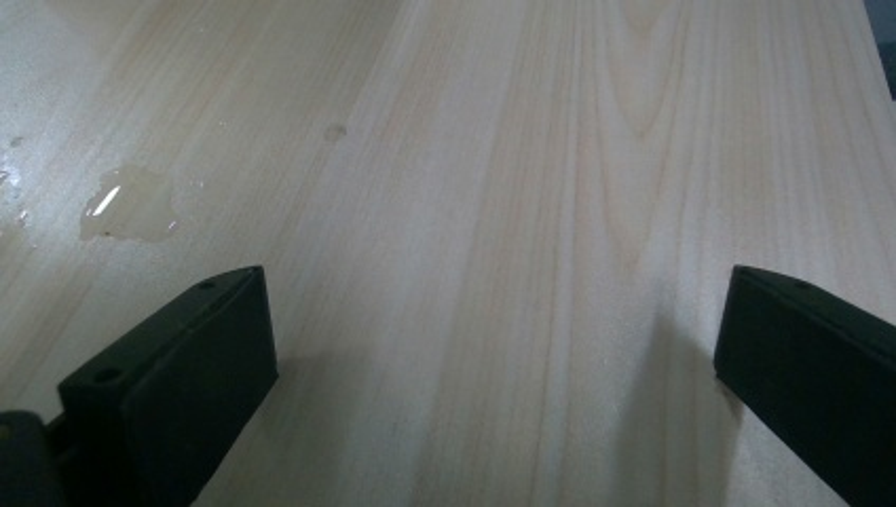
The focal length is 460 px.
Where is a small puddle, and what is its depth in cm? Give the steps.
Location: (129, 205)
Edges: (87, 202), (170, 202)
Size in pixels = 170 - 87 = 83 px
Physical size ~ 2.1 cm
Depth = focal length * physical size / size in pixels = 460 * 2.1 / 83 = 11.6 cm
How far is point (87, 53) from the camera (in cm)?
13.8
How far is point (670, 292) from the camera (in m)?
0.103
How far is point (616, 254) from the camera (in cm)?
10.8
